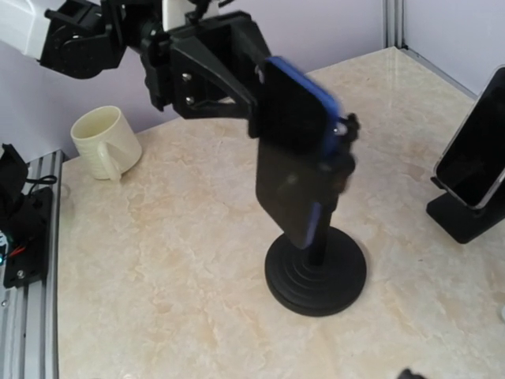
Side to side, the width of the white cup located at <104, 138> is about 0.093 metres.
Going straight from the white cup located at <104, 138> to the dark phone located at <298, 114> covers 0.436 metres.
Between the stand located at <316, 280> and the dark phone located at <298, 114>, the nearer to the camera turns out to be the dark phone.
